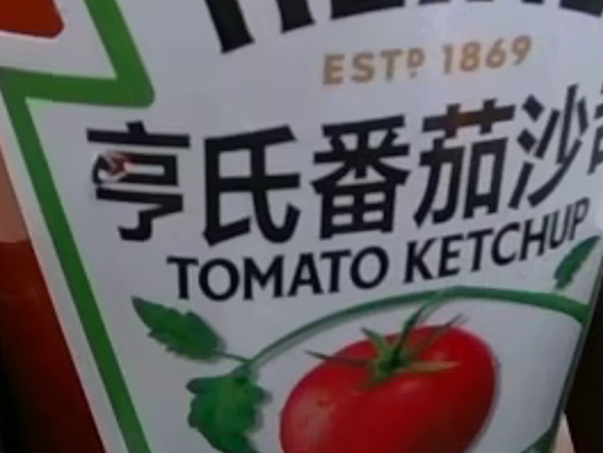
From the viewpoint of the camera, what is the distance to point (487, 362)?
7.2 centimetres

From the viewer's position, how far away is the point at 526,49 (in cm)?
6.2

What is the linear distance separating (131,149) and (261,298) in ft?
0.046

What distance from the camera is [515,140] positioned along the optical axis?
64mm

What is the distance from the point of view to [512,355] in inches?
2.87

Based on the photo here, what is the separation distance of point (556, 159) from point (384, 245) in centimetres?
1.4

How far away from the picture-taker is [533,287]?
0.071 meters

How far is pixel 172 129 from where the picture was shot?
0.191 ft

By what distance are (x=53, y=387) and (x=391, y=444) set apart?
0.087 ft

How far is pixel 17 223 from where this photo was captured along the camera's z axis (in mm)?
64

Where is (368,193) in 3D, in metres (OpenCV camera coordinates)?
(0.004, -0.002, 0.062)

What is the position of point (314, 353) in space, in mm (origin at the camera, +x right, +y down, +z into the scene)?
(1, 9, 66)

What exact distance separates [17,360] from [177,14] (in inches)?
1.30

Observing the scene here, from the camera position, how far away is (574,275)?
0.074 m

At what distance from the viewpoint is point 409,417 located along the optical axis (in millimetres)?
71

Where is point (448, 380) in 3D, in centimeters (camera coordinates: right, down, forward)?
(1.1, 1.2, 7.1)
